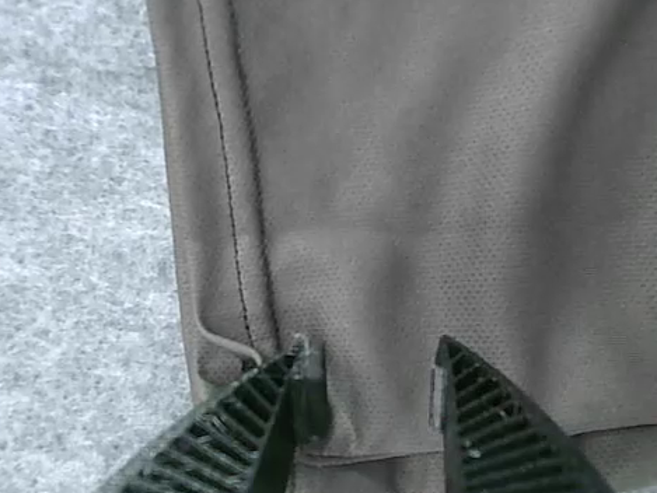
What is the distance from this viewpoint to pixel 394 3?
0.146 metres

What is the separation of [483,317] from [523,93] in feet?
0.170

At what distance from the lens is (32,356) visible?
164 mm

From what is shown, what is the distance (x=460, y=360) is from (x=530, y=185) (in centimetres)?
4.8

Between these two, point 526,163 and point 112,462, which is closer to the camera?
point 526,163

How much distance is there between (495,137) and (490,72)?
0.59 inches

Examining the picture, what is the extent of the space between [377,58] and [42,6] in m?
0.080

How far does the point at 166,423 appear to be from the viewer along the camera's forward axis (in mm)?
163

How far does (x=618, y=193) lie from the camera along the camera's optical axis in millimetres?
145

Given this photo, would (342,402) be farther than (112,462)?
No

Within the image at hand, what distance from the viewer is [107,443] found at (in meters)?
0.164

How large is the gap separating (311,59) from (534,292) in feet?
0.245

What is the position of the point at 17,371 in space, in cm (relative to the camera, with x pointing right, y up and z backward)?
(-7.9, -3.2, -16.4)

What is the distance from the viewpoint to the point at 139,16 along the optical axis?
0.152 meters

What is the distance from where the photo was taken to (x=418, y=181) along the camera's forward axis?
0.149 metres

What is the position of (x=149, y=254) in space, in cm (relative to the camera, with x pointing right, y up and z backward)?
(-4.4, -0.2, -15.8)

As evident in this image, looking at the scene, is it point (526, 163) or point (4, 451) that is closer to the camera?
point (526, 163)

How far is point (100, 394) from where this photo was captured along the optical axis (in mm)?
163

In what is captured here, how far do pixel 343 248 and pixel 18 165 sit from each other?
8.2 centimetres

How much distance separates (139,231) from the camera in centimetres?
15.8

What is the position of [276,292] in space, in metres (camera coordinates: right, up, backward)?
(-0.012, -0.011, -0.150)
